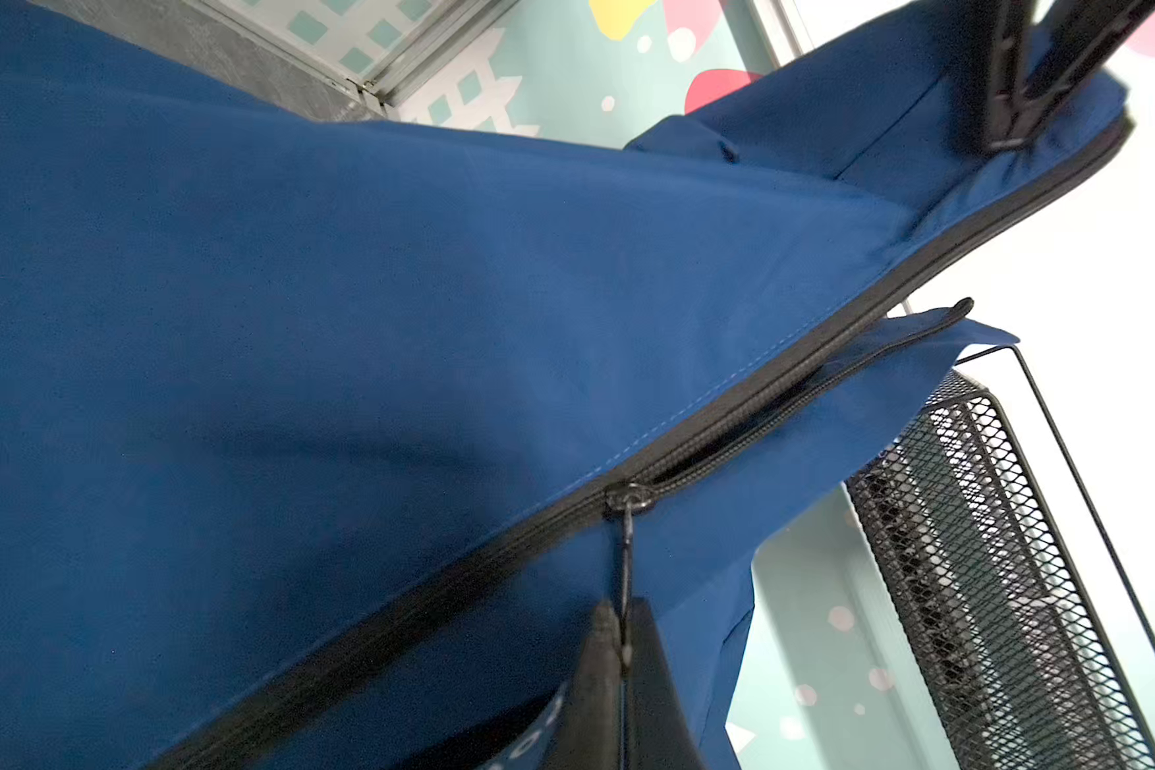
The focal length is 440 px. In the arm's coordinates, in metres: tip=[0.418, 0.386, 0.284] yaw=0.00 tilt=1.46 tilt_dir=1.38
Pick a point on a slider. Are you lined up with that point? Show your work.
Slider: at (629, 499)
Going straight down, the gripper lands at: (554, 653)
Gap right in the image ≈ -0.011 m (measured in the arm's xy plane; from this camera angle, the point appears right of the landing spot)
Gap up in the image ≈ 0.024 m
Image right, in the arm's axes = (cos(yaw), sin(yaw)) = (cos(0.00), sin(0.00)) = (1.000, 0.000)
Image up, in the arm's axes = (-sin(yaw), cos(yaw)) = (0.000, 1.000)
Move = gap right · image right + gap up · image up = -0.011 · (1.000, 0.000) + 0.024 · (0.000, 1.000) = (-0.011, 0.024) m
New position = tip + move = (0.418, 0.386) + (-0.011, 0.024) = (0.407, 0.410) m
Length of the move = √((-0.011)² + 0.024²) = 0.026 m
Lined up (within 0.02 m)? 0.026 ≥ 0.02, so no
